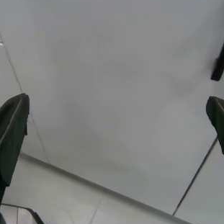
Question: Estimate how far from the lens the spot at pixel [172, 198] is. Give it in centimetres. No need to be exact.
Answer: 60 cm.

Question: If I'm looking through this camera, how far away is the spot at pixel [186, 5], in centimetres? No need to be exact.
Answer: 26 cm.

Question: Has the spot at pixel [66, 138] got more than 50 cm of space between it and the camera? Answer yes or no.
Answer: Yes.

